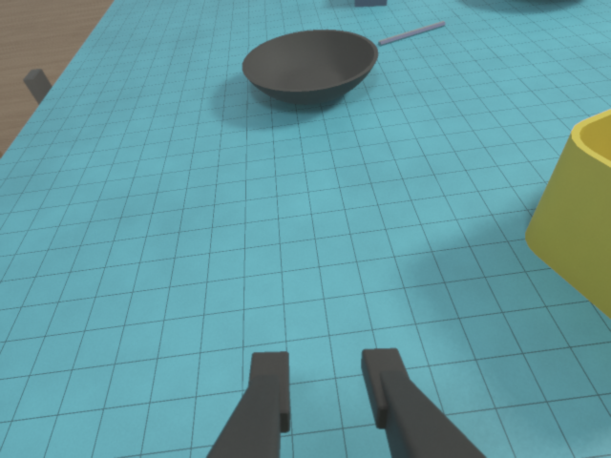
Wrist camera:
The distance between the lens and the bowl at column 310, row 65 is 33 centimetres.
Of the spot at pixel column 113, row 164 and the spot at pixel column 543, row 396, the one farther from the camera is the spot at pixel column 113, row 164.
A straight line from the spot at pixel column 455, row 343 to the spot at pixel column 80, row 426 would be 15 centimetres long.
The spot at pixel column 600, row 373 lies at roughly 15 centimetres from the camera.
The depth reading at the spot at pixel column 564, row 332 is 16 centimetres.
